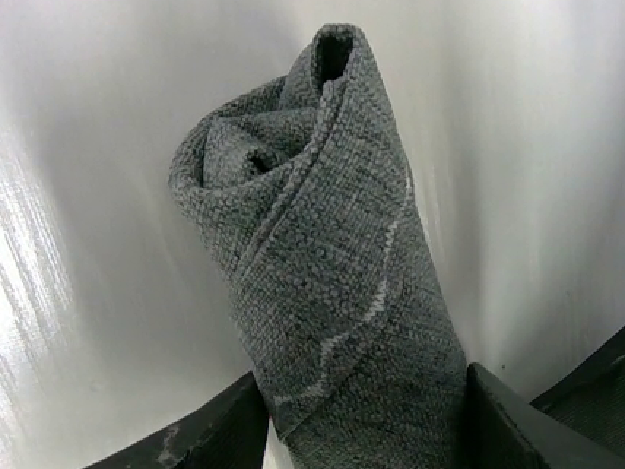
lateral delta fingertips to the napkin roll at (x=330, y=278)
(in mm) 4 millimetres left
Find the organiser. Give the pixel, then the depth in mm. not found
